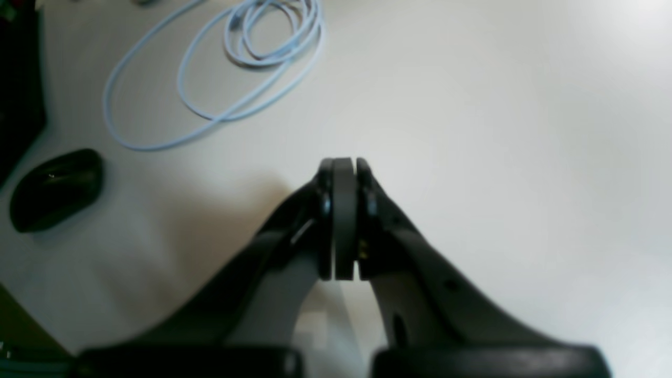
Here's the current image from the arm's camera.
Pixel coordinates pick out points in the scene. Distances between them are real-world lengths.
What is the Euclidean distance between the spot at 386,16 and the spot at 429,20? Tell me briefly.

About 3.8 cm apart.

How far away does the spot at 624,280 sit from the point where this was shot? Tell me briefly.

Estimated at 13.6 cm.

Determine the distance from the spot at 556,172 to the spot at 138,286. Tell me briefly.

That's roughly 30.9 cm.

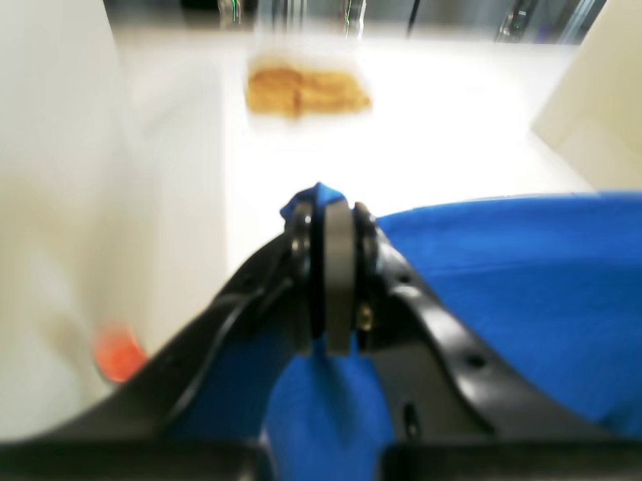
What is the Euclidean distance between the spot at 363,101 and the spot at 279,36? Tell me briefly.

About 44.6 cm apart.

How far away does the spot at 279,36 sit from the point where this was shot? Tell me briefly.

Estimated at 116.7 cm.

Determine the distance from the spot at 593,151 to the spot at 407,107. Tell me briefly.

That's roughly 42.0 cm.

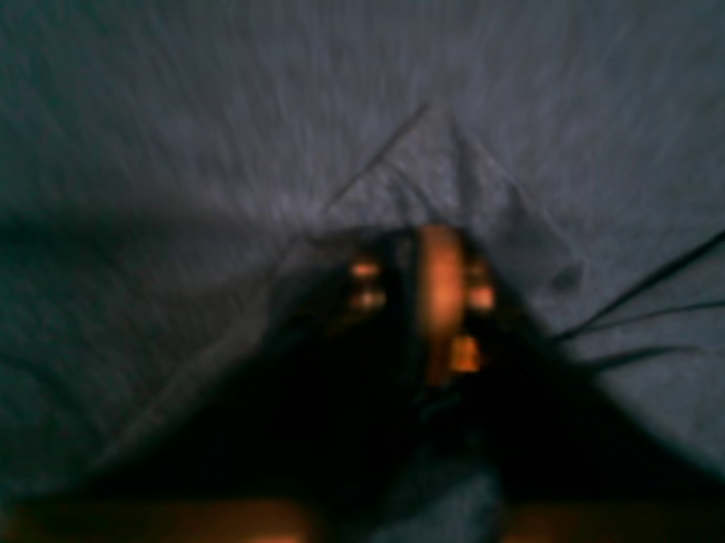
What is the Euclidean distance between the spot at 33,41 and the spot at 45,72? Tell me briefly.

About 0.8 cm apart.

How far away does the spot at 0,468 sit from the point where this was shot? Tell me briefly.

Estimated at 14.1 cm.

Determine the distance from the spot at 23,348 to the spot at 118,417. Tell me briefly.

That's roughly 3.3 cm.

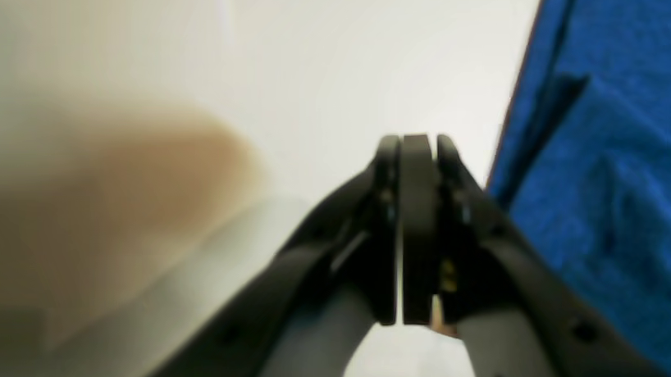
What is the Euclidean distance between the spot at 616,292 and the spot at 123,278? Tell me briefly.

About 18.9 cm apart.

How far away does the spot at 616,292 sit from the point where this was shot? Tell me briefly.

Estimated at 17.1 cm.

Determine the distance from the spot at 134,83 to the spot at 367,57. Tell me briefly.

That's roughly 8.3 cm.

